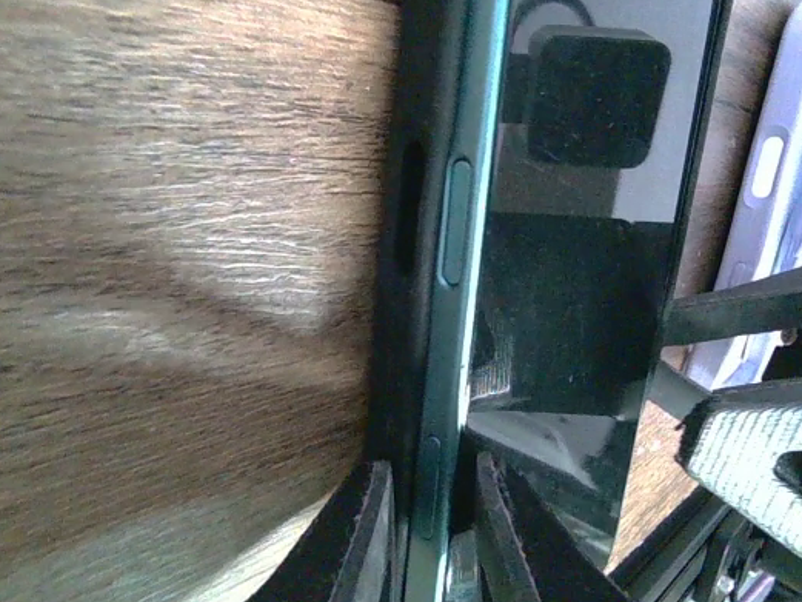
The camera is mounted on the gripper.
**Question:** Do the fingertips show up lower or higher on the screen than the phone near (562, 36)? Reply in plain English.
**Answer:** The fingertips are lower in the picture.

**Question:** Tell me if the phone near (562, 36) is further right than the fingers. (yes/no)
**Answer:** yes

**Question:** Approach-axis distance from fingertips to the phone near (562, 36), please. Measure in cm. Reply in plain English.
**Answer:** In the gripper's forward direction, the gap from the tips to the phone near (562, 36) measures 2.4 cm.

